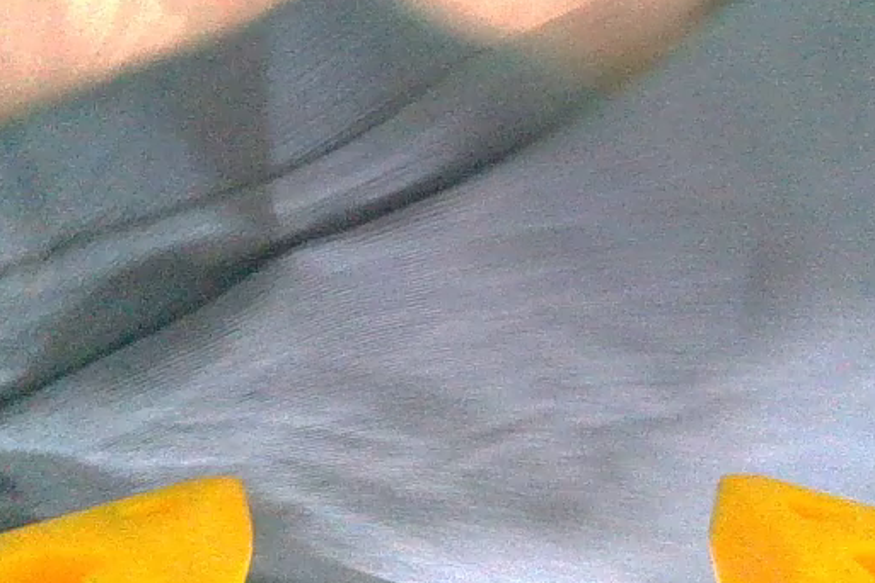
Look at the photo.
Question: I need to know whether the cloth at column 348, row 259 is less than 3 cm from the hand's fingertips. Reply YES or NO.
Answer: NO

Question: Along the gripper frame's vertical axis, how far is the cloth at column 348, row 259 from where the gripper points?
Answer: up by 2.4 cm

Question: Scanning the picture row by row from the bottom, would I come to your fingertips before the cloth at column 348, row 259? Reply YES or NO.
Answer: YES

